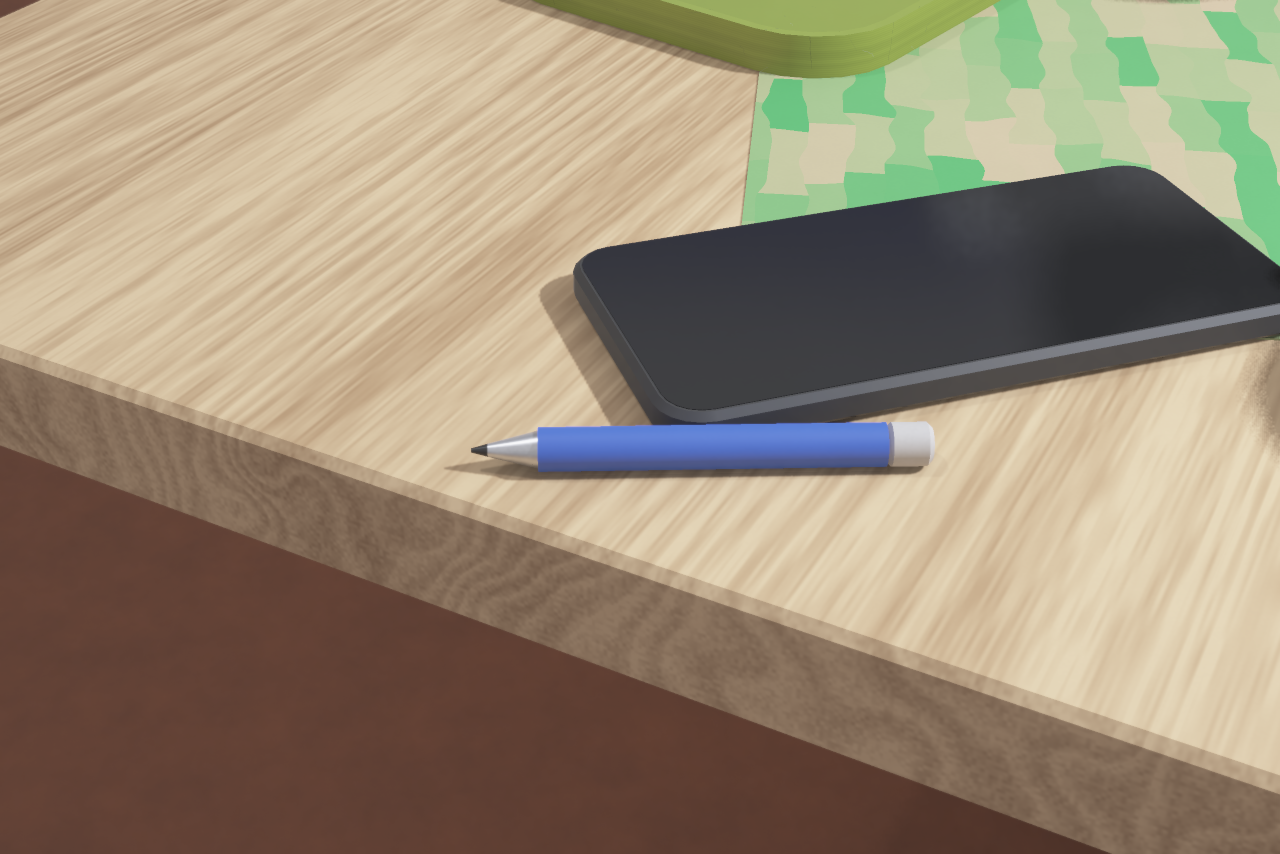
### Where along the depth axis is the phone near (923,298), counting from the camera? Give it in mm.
~378 mm.

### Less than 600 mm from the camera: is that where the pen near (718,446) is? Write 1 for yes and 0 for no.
1

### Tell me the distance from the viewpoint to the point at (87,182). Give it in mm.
~443 mm.

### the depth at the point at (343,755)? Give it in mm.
~1337 mm.

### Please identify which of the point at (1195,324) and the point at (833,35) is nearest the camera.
The point at (1195,324).

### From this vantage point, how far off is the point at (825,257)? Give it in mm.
~393 mm.

